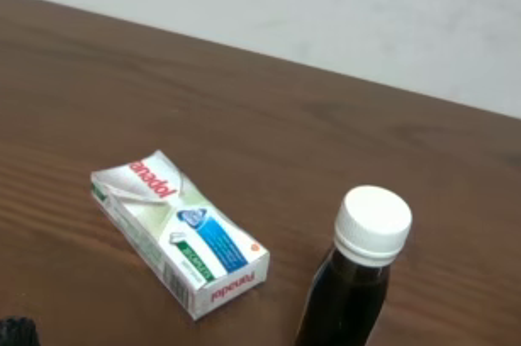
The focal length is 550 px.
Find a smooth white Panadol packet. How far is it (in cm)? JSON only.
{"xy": [202, 255], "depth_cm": 29.5}
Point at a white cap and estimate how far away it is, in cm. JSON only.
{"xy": [375, 212], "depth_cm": 22.3}
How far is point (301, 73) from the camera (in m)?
0.594
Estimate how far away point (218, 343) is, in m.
0.288
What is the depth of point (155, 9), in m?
0.611
